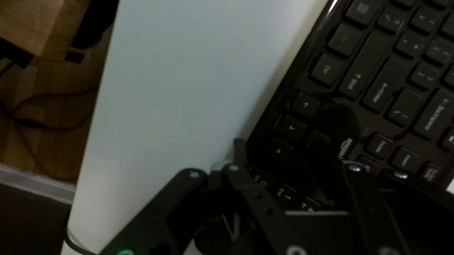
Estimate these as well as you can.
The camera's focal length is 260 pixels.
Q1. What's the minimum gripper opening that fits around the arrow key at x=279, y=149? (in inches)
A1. 0.7 in

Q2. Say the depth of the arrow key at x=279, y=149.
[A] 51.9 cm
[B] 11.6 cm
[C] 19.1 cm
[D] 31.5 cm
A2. [C]

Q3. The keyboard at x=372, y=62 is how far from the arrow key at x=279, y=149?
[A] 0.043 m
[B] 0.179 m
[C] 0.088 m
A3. [C]

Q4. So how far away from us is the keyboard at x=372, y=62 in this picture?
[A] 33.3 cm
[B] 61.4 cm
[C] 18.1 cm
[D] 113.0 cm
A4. [C]

